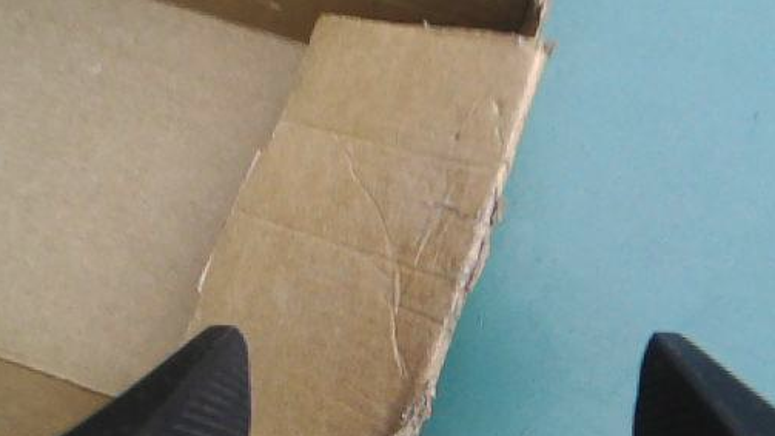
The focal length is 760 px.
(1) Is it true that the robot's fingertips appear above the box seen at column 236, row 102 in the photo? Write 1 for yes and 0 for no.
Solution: 0.
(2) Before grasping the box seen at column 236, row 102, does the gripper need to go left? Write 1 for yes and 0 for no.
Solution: 1
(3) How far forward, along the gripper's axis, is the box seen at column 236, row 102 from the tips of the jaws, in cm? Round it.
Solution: 23 cm.
